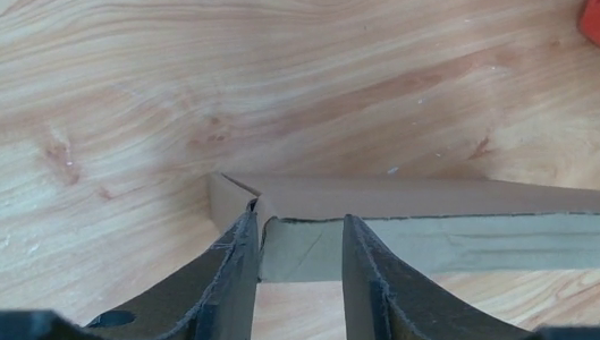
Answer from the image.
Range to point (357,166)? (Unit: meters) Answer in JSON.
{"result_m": 0.332}
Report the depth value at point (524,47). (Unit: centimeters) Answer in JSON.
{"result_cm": 37.5}
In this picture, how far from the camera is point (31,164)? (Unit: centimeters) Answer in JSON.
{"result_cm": 27.6}
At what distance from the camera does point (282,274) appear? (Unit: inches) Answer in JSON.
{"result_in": 7.0}
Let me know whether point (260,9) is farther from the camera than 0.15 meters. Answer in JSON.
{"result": true}
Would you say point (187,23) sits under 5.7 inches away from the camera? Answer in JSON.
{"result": false}
